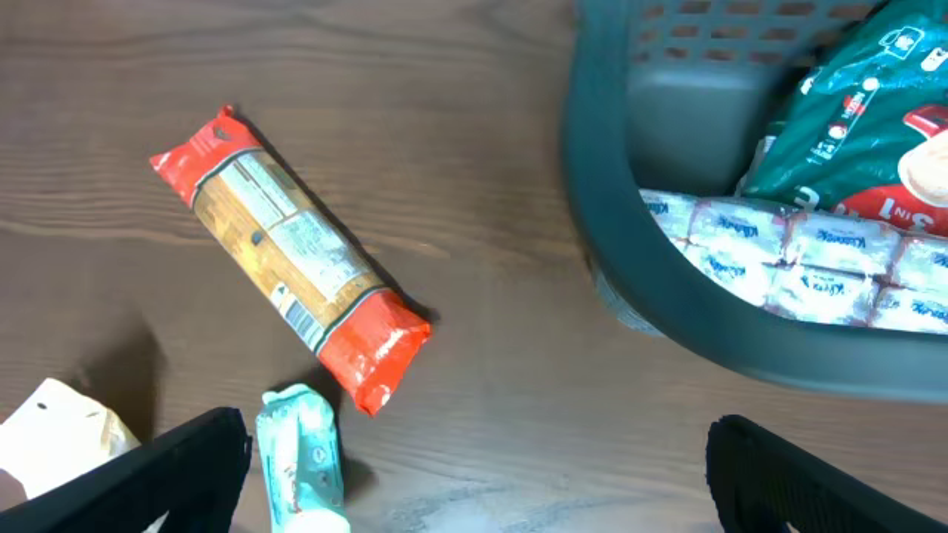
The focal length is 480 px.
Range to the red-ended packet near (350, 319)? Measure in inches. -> 14.8 in.
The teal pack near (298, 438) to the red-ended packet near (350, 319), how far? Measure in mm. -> 95 mm.
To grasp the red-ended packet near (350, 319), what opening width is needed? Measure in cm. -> 8.0 cm.
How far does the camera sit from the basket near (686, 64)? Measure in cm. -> 40.4 cm.
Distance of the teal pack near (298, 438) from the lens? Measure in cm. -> 35.5 cm.
